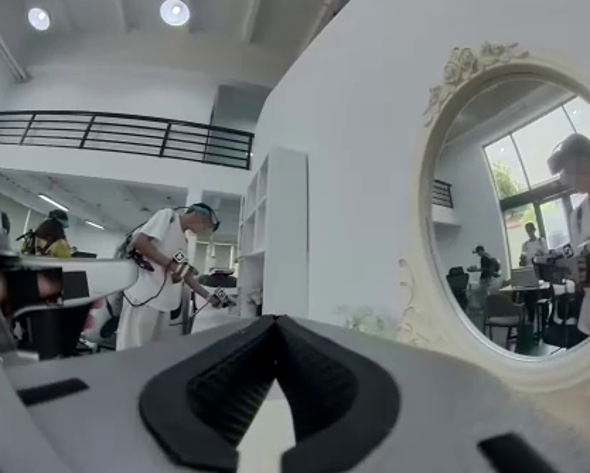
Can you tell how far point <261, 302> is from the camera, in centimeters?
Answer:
156.8
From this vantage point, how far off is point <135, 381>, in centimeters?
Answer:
4.9
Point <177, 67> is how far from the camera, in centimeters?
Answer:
310.8
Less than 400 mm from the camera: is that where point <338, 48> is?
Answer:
No.
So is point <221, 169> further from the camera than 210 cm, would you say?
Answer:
Yes.
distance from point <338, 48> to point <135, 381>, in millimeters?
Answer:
1457
